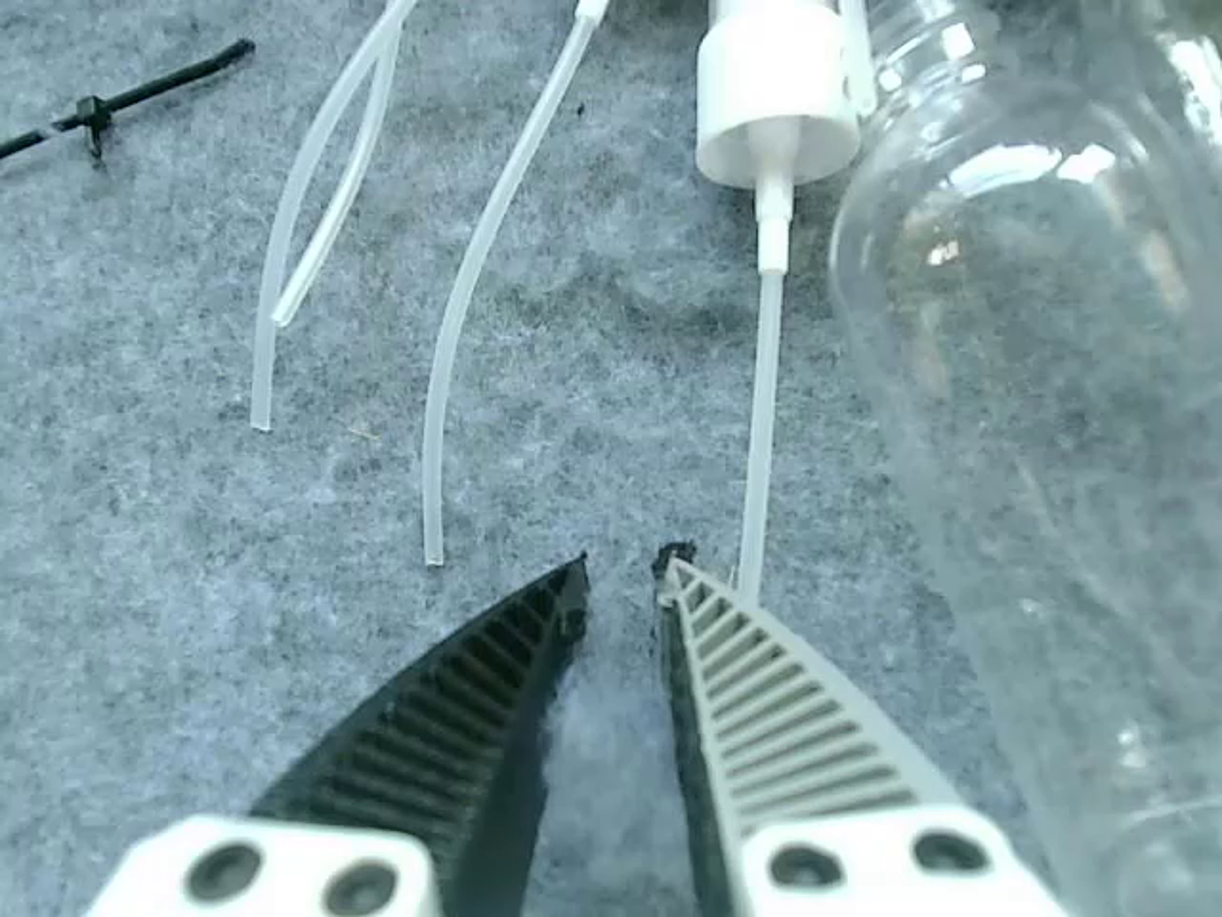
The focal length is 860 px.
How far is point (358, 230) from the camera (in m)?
0.150
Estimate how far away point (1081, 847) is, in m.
0.121
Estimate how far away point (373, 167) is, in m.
0.150
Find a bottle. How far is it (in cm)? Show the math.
Position in the image: (1028, 253)
Opposite edges: (1026, 52), (1026, 795)
Size in the image = 795 - 52 = 743 px
Physical size ≈ 10.7 cm
Distance from the camera = focal length * physical size / size in the image = 860 * 10.7 / 743 = 12.4 cm
